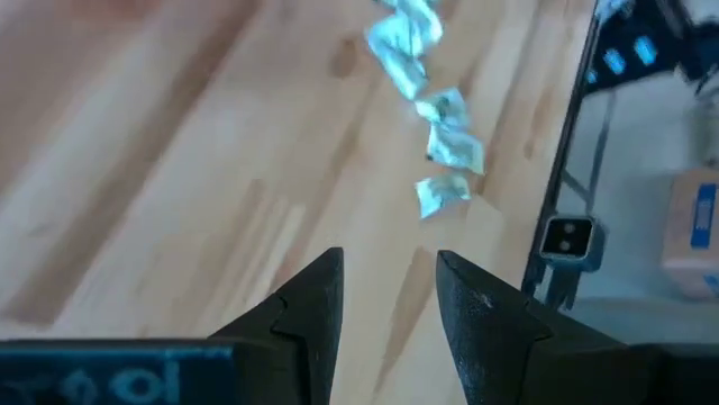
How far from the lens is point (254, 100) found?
0.227 metres

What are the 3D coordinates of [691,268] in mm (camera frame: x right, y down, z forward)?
(1958, 369, 2142)

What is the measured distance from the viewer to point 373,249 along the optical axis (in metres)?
0.265

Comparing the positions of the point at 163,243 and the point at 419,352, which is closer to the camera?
the point at 163,243

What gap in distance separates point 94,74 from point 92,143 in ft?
0.117

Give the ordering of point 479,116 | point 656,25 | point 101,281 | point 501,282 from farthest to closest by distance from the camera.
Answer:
1. point 656,25
2. point 479,116
3. point 101,281
4. point 501,282

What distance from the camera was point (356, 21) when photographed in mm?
270

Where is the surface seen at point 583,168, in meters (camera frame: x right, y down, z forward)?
(1.327, -0.227, 2.166)

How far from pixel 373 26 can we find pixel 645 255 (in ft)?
9.499

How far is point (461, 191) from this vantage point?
0.987 ft

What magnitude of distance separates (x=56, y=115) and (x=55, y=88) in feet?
0.044

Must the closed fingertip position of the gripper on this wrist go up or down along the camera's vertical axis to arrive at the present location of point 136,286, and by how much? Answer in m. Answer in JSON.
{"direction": "down", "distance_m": 0.023}

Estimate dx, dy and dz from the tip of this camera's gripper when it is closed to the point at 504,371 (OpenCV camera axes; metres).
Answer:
(0.016, 0.012, -0.042)

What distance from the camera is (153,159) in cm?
19.6

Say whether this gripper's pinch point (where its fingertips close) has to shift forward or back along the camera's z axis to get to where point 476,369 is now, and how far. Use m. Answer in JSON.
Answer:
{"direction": "back", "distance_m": 0.030}

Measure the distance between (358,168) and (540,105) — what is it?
0.240 meters

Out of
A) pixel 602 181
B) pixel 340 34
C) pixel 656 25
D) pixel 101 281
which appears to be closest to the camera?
pixel 101 281

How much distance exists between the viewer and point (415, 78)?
0.950ft

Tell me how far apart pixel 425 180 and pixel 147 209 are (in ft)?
0.604

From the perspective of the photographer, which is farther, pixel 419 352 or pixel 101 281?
pixel 419 352

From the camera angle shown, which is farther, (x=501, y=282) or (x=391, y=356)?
(x=391, y=356)

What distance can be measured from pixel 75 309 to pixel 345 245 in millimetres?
151

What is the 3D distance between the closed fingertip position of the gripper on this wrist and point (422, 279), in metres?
0.185

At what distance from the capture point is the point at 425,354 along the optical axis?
283 mm

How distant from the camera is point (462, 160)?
313 mm

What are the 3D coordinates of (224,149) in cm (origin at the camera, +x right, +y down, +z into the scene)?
(-8.2, -3.4, 21.5)

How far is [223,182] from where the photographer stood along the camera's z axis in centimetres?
21.4
